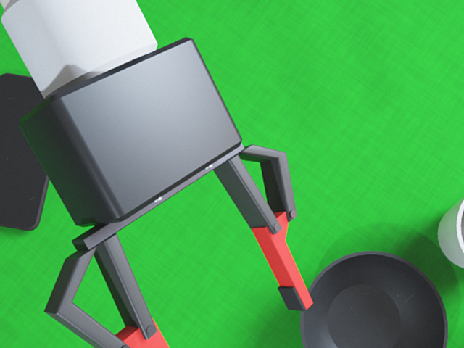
Would you say point (138, 228) sits under 800 millimeters away from the camera? Write 1 for yes and 0 for no.
1
Point (308, 243) is it farther from camera than point (80, 70)? Write 1 for yes and 0 for no.
1
How far from the camera would you say point (463, 234) is (mm)? Reply in plain English.
From the viewpoint of this photo, point (463, 234) is 525 millimeters away.
From where the camera is, is point (283, 24) the more distant one compared to point (112, 235)? Write 1 for yes and 0 for no.
1
